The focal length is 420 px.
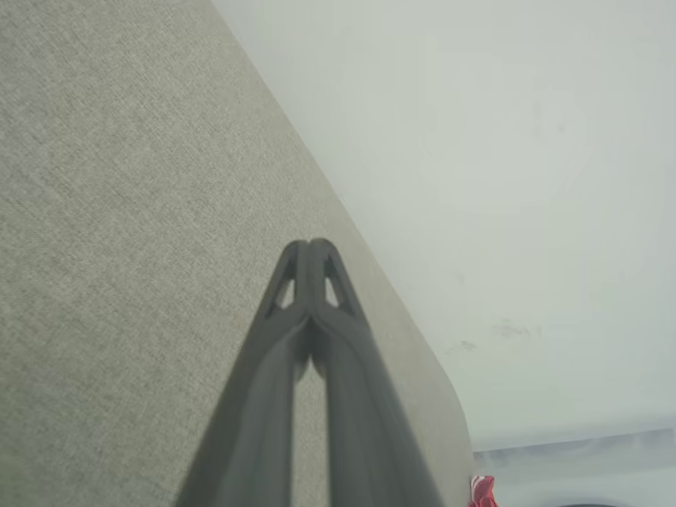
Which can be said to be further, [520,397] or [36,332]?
[520,397]

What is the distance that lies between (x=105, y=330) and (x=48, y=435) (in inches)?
1.66

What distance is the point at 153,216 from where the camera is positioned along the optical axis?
0.696ft

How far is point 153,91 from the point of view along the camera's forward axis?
23.8 centimetres

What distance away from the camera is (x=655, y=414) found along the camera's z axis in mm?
1030

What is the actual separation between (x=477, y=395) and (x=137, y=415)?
1009mm

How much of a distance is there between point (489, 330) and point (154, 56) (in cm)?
82.7

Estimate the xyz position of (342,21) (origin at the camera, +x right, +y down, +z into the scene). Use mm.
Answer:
(5, -306, 531)

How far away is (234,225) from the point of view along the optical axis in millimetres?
271

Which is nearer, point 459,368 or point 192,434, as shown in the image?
point 192,434

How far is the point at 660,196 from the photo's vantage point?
0.67 m

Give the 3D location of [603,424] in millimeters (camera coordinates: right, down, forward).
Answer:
(657, 422, 1080)

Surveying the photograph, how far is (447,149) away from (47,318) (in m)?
0.59

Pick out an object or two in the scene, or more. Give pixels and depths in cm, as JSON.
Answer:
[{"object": "white washing machine", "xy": [636, 485], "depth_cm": 94.5}]

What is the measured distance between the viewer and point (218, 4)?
0.53 m

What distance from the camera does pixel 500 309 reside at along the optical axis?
0.86m

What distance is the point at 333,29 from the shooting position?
539 millimetres

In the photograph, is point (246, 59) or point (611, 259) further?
point (611, 259)
